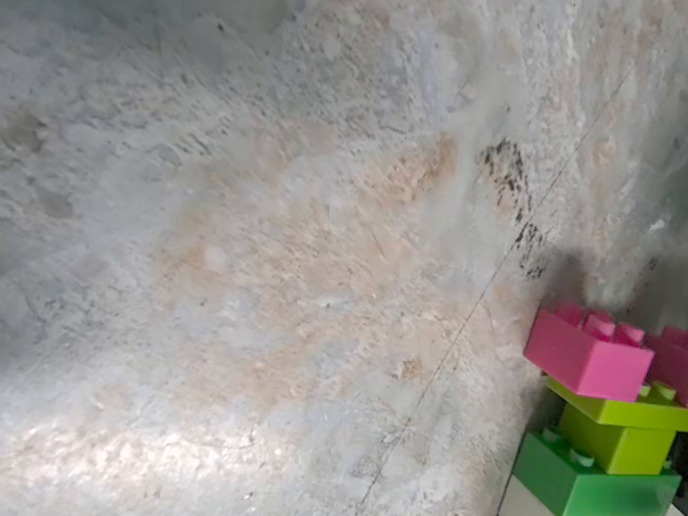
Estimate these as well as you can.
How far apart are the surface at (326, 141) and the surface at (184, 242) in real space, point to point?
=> 4.2 centimeters.
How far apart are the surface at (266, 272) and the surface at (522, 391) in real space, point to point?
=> 12.6 centimeters.
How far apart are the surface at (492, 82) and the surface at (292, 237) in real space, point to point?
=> 7.7 centimeters.
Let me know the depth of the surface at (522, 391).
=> 23.0 centimeters.
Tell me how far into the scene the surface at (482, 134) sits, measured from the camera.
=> 18.5 centimeters.
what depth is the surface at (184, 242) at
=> 14.4 centimeters.
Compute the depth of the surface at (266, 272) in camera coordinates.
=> 15.6 centimeters.
